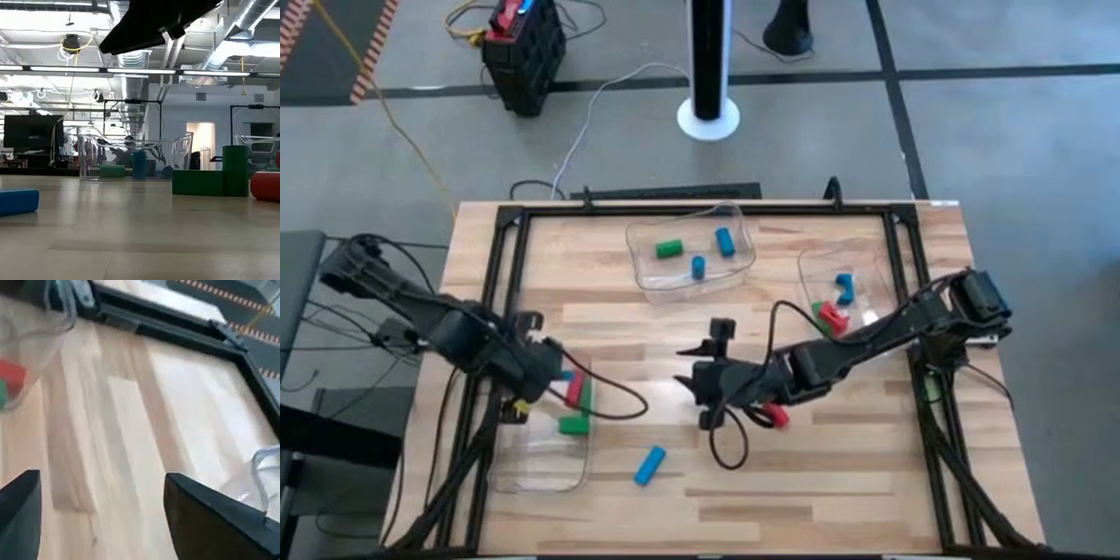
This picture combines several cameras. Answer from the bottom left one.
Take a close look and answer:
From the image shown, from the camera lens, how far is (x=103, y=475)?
0.345m

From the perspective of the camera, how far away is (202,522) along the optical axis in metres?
0.083

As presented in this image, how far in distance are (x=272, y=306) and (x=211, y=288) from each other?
2.869 feet

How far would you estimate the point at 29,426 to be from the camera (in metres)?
0.333

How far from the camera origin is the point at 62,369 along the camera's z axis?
41.2 centimetres

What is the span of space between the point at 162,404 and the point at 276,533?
1.316 ft

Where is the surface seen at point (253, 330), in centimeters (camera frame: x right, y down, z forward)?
(101.7, -81.5, 355.3)

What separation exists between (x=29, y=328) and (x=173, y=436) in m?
0.215

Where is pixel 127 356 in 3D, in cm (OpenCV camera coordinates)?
(-1.9, -8.6, 49.9)

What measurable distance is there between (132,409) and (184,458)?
0.081 m

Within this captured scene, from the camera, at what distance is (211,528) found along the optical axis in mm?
80

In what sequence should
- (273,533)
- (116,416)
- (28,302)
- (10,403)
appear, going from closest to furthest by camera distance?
(273,533), (10,403), (116,416), (28,302)

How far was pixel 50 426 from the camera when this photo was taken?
0.348m

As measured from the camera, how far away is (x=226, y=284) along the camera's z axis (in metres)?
4.028

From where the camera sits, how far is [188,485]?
0.096 m

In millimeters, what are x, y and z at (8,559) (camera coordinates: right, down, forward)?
(-26, 27, 67)

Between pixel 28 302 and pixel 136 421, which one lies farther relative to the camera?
pixel 28 302

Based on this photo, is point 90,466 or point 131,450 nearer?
point 90,466

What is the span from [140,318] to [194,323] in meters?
0.124

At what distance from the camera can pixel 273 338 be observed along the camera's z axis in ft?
12.018

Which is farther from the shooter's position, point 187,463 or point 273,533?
point 187,463

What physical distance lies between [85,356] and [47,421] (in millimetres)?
131

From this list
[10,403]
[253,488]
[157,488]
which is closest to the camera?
[253,488]
